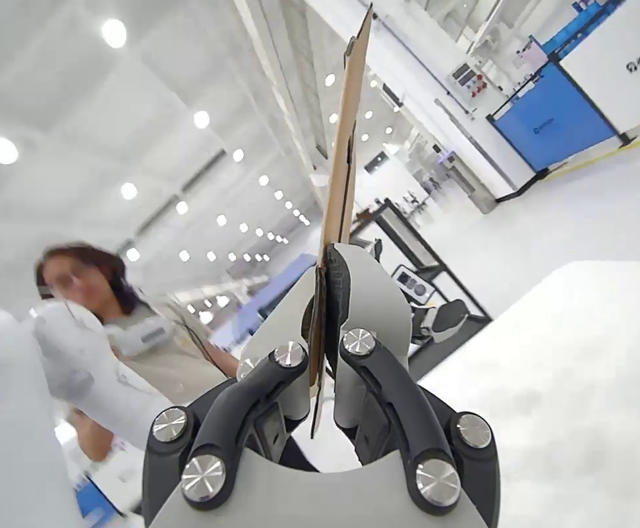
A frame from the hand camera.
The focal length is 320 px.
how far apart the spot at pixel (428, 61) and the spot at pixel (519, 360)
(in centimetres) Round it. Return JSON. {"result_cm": 354}
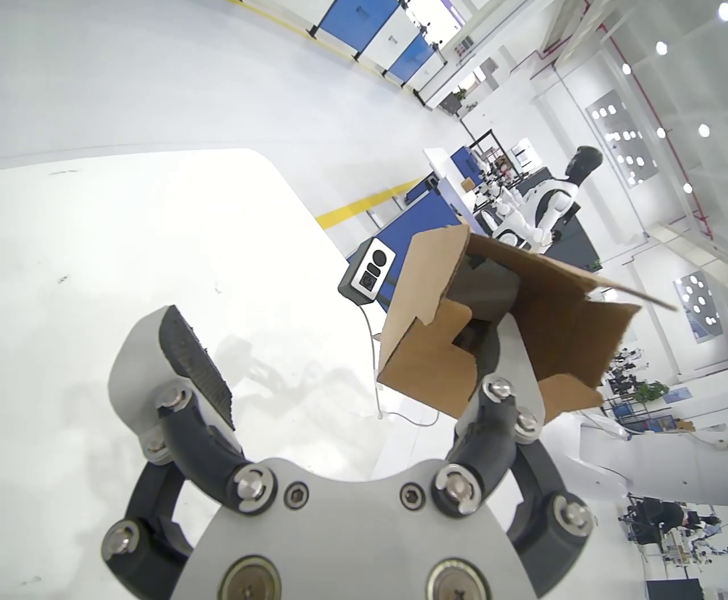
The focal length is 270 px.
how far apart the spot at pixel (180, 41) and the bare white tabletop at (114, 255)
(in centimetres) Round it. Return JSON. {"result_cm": 230}
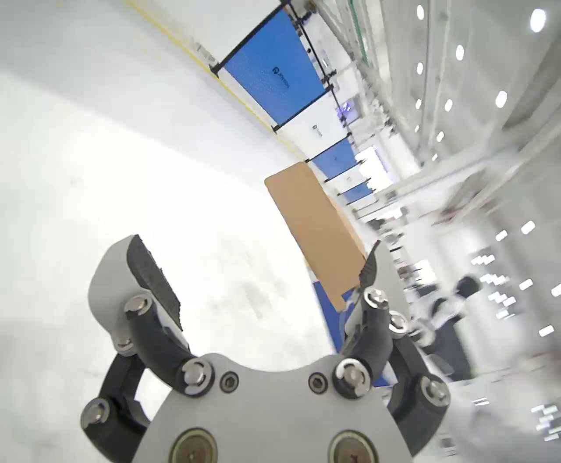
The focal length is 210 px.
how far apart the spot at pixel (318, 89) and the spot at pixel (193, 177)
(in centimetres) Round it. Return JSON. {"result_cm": 346}
